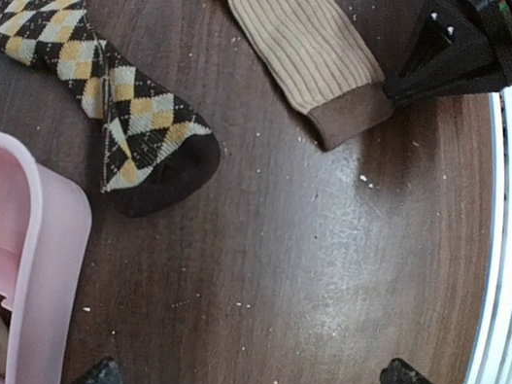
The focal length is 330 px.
Is the gripper's right side, from the camera's view, the side facing the brown cuff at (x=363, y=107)?
Yes

Which is horizontally closer to the image's left edge, the brown cuff or the dark brown argyle sock at (x=160, y=148)?
The dark brown argyle sock

Suppose the photo is turned upside down. Does the tan ribbed sock at (x=319, y=58) end up nearer the bottom than the dark brown argyle sock at (x=160, y=148)?
Yes

In a horizontally flipped copy of this photo, is the tan ribbed sock at (x=319, y=58) to the right or left of the dark brown argyle sock at (x=160, y=148)?
Left

Cropping away the lower part of the picture bit by bit, which of the dark brown argyle sock at (x=160, y=148) or the tan ribbed sock at (x=319, y=58) is the last to remain?
The tan ribbed sock

